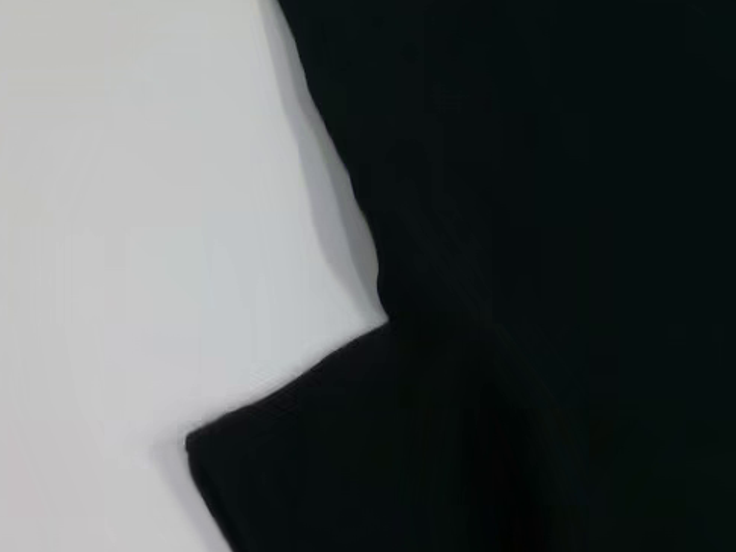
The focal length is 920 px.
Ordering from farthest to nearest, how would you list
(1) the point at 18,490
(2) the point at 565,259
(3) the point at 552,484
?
(2) the point at 565,259
(3) the point at 552,484
(1) the point at 18,490

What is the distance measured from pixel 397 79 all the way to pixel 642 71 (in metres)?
0.13

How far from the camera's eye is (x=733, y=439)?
0.30 m

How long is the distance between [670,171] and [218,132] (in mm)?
186

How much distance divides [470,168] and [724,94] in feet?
0.54

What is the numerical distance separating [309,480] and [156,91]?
0.454ft

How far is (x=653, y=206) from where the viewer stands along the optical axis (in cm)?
35.9

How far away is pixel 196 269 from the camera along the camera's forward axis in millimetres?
269

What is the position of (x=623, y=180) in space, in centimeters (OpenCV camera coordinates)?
(10.0, -3.7, 36.1)

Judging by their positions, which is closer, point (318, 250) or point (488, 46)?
point (318, 250)

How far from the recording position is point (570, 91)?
0.38 metres

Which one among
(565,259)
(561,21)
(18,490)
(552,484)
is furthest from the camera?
(561,21)

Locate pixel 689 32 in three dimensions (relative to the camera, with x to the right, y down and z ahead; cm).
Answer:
(15.3, -11.6, 44.5)

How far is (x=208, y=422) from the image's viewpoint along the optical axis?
24.2cm

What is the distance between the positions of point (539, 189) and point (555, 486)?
0.390 feet

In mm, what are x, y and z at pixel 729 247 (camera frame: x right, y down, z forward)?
(142, -11, 362)

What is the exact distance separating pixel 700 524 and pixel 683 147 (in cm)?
17.4

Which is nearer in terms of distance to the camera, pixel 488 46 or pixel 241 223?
pixel 241 223

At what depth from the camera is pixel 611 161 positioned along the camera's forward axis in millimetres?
366

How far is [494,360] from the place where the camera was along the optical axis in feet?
0.94

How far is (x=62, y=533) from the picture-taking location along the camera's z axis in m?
0.21

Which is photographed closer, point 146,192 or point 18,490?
point 18,490

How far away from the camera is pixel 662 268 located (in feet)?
1.11
